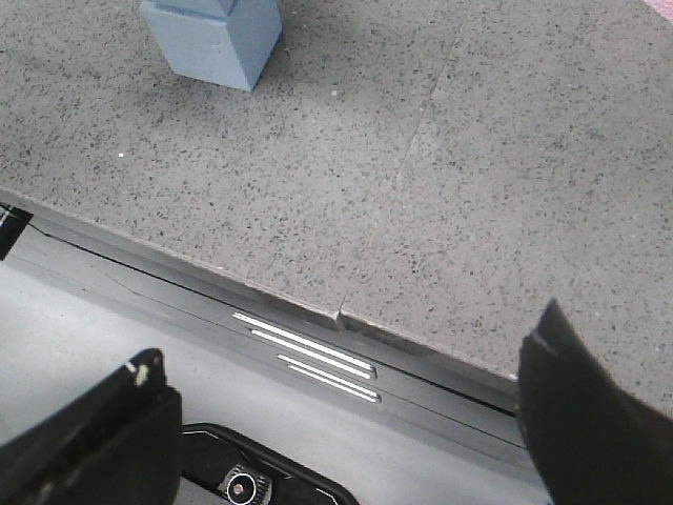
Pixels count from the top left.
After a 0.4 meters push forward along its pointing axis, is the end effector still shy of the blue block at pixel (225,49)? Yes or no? no
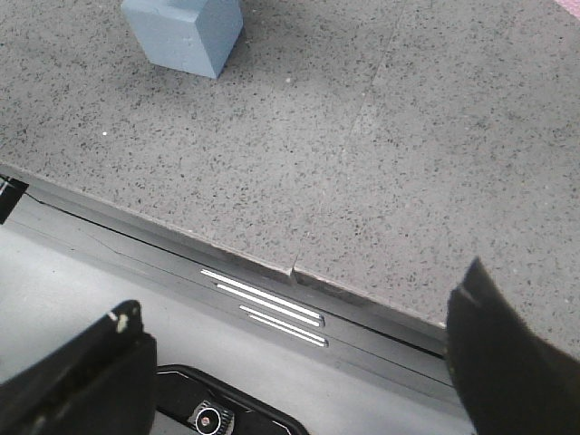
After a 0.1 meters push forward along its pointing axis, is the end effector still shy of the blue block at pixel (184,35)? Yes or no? yes
